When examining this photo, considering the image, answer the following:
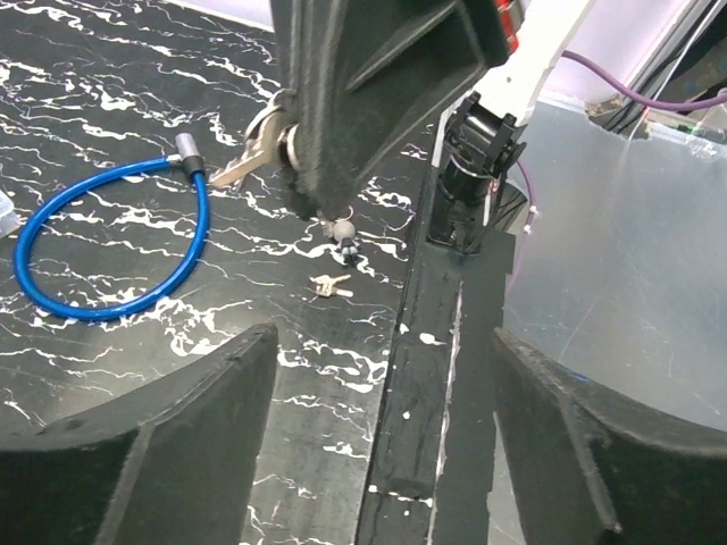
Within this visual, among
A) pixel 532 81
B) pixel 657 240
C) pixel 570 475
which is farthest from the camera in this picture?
pixel 657 240

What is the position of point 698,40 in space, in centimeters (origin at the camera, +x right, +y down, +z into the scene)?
(47.0, -32.7, 66.2)

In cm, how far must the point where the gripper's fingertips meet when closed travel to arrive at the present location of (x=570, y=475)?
7.7

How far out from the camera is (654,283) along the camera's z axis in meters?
0.638

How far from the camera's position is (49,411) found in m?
0.444

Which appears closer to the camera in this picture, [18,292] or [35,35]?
[18,292]

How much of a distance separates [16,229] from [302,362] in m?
0.334

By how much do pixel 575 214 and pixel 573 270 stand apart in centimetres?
10.2

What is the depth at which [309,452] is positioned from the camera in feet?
1.505

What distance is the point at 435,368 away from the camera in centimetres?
52.5

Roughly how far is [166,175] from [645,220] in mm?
660

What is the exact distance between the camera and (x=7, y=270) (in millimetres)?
505

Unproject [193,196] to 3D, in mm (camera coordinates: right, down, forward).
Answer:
(-199, -89, 590)

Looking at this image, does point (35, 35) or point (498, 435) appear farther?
point (35, 35)

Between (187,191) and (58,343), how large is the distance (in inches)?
8.53

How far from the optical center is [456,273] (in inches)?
23.37

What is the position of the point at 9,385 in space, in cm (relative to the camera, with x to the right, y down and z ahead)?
(-31.6, 10.1, 45.0)

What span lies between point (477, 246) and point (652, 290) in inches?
9.79

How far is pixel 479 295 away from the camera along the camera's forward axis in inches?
22.90

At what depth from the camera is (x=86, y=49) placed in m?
0.690

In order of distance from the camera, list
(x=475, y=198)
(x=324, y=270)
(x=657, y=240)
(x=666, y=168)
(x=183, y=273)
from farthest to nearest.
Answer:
(x=666, y=168) > (x=657, y=240) > (x=475, y=198) > (x=324, y=270) > (x=183, y=273)

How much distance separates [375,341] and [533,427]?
1.419ft

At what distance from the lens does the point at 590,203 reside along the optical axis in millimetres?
697

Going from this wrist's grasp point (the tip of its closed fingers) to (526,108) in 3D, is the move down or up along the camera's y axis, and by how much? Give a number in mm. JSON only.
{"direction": "up", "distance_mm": 191}

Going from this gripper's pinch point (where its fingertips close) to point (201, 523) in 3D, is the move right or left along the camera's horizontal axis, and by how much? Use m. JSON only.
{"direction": "left", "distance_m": 0.035}

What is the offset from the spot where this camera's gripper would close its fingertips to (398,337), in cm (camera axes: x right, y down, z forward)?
(3.4, 5.2, 38.8)

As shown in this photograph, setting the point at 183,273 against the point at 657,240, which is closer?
the point at 183,273
